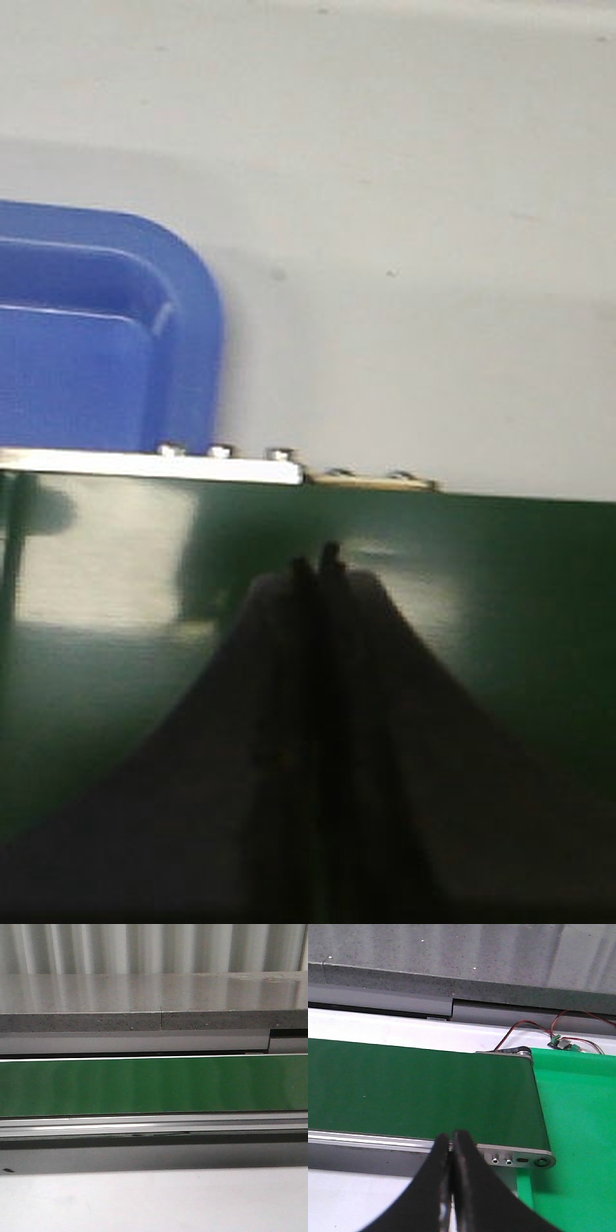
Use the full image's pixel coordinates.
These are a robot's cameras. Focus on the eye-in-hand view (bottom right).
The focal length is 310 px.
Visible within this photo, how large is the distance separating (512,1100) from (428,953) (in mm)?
375

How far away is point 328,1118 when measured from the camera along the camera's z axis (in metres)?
0.322

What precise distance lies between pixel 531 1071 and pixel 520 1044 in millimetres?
161

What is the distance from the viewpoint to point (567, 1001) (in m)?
0.541

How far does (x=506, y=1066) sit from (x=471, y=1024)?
0.207 meters

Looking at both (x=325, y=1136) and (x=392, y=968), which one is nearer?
(x=325, y=1136)

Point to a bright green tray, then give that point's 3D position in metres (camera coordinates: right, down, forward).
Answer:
(593, 1129), at (0.172, 0.068, 0.422)

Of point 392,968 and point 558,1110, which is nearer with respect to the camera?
point 558,1110

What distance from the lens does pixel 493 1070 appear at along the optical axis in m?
0.396

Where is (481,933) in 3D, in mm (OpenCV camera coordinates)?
(44, -327, 709)

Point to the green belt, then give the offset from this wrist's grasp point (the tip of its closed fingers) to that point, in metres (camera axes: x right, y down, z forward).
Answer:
(388,1091), offset (-0.082, -0.014, 0.240)

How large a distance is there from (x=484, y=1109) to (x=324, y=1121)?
0.549 feet

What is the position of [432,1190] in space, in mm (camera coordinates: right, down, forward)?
(-7, 27, 76)

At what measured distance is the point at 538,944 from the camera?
0.680 meters

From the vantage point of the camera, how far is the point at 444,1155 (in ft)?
0.309

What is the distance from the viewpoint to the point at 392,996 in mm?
565

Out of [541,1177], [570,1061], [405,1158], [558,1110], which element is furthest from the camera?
[570,1061]

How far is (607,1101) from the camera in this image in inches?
18.26

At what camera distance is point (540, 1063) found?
49.6cm
